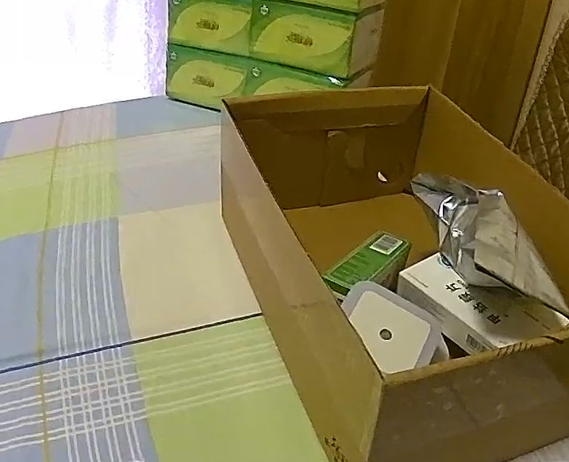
Input: How far from the camera would you say the point at (457,330) is, in cm? No need to be exact.
Output: 41 cm.
Input: Would you say the point at (442,66) lies more than 200 cm from where the camera is? (yes/no)
Output: No.
Input: Which is closer to the camera if you compare the point at (528,40) and the point at (359,295)?
Output: The point at (359,295).
Input: Would you say the point at (228,298) is behind the point at (404,444), depth-wise, from the camera's view? (yes/no)
Output: Yes.
Input: what depth is the point at (270,344) at
Answer in cm. No need to be exact.
Output: 46 cm.
